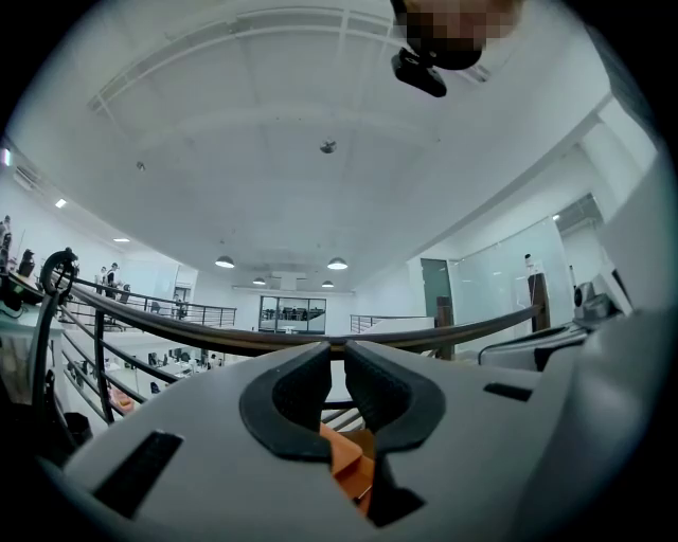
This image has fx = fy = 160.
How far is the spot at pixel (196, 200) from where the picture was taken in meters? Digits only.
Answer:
2.6
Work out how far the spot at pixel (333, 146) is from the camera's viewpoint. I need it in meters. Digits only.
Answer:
1.5
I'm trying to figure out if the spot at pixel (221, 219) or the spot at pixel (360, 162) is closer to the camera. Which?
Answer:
spot at pixel (360, 162)
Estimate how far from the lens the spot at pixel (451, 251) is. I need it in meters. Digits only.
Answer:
3.6
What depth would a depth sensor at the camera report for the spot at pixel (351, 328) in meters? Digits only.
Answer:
6.6
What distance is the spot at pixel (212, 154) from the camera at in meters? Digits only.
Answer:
1.8
